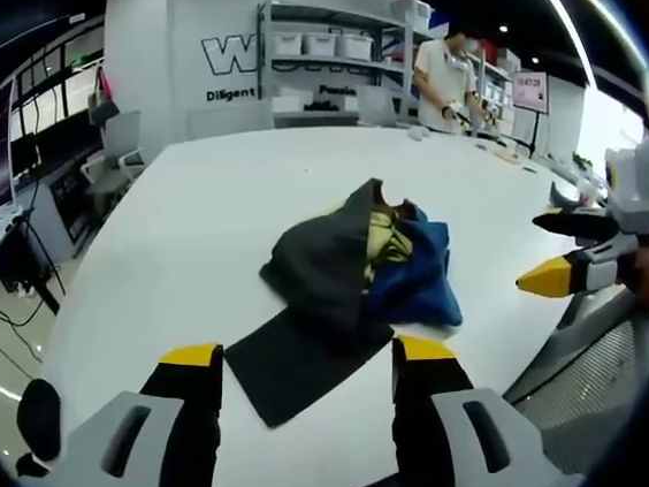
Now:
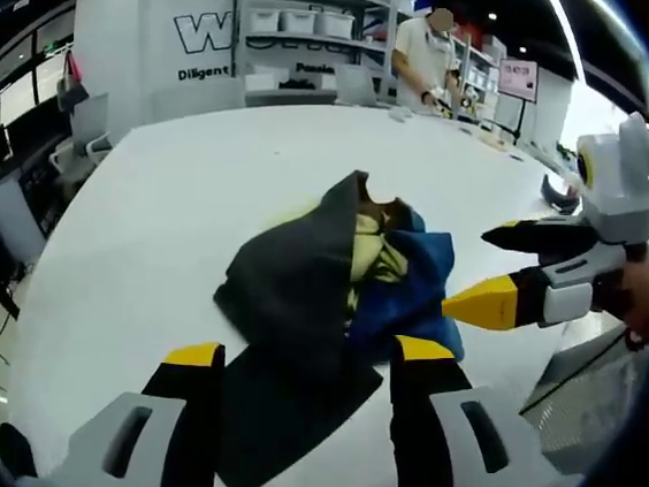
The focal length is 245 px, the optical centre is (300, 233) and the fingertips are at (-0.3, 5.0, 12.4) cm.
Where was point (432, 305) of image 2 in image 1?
[432, 276]
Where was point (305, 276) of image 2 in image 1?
[333, 253]
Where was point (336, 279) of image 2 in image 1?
[356, 258]
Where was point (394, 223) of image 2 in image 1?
[402, 216]
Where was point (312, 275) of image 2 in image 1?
[337, 254]
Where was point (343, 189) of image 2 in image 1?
[362, 193]
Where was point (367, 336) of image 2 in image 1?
[381, 298]
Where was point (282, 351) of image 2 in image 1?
[312, 311]
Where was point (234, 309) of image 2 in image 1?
[277, 279]
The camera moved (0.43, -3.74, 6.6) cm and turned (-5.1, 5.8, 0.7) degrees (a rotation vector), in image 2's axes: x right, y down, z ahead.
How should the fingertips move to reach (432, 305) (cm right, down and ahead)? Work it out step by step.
Same point in image 1: (432, 276)
Lens distortion: too large to triangulate
Depth ≈ 17.8 cm
Right of the camera ≈ 11.1 cm
Down from the camera ≈ 6.1 cm
From the fingertips = (right, down, depth) - fingertips = (11.1, 6.1, 17.8) - (-0.3, 5.0, 12.4) = (11.4, 1.1, 5.4) cm
Would the fingertips close on that exact spot? no
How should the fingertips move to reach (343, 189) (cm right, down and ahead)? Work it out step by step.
Same point in image 1: (362, 193)
Lens distortion: too large to triangulate
Depth ≈ 25.8 cm
Right of the camera ≈ 4.7 cm
Down from the camera ≈ -4.8 cm
From the fingertips = (right, down, depth) - fingertips = (4.7, -4.8, 25.8) - (-0.3, 5.0, 12.4) = (5.0, -9.8, 13.4) cm
Would the fingertips close on that exact spot? no
